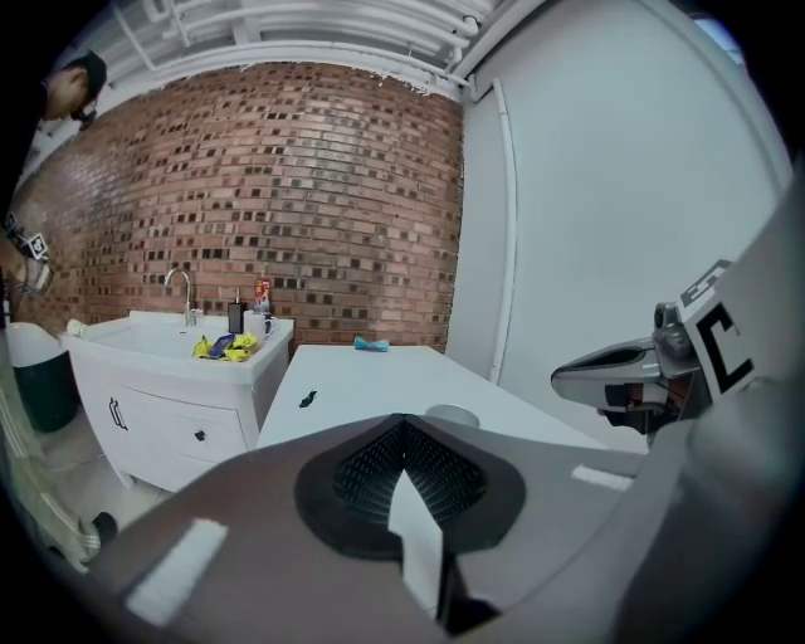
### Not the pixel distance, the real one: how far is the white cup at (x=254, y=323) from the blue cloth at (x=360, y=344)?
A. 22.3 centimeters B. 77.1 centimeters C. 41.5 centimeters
C

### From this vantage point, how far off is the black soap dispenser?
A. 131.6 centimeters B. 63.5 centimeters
B

